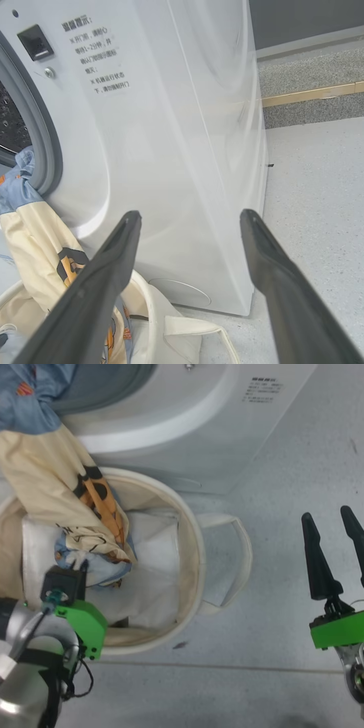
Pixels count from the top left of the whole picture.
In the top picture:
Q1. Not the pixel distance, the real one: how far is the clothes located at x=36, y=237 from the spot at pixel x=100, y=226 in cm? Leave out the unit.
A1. 10.0

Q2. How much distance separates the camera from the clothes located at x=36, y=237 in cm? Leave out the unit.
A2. 35.0

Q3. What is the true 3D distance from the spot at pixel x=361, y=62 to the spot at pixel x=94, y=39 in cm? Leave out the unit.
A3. 91.3

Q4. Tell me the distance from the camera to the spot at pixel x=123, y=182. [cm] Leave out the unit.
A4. 25.0

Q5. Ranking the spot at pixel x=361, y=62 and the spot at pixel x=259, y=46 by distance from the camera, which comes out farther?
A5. spot at pixel x=259, y=46

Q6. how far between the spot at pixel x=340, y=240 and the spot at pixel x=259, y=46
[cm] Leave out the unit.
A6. 79.5

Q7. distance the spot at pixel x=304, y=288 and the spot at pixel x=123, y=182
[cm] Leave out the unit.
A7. 20.6

